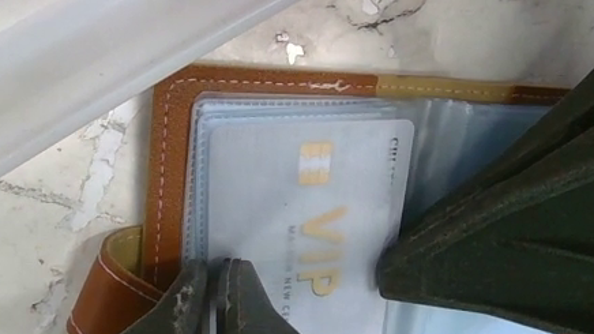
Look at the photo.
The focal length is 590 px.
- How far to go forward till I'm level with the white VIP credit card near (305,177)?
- I'd say 19 millimeters.
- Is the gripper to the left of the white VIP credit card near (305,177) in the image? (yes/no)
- yes
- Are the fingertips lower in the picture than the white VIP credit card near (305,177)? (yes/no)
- Yes.
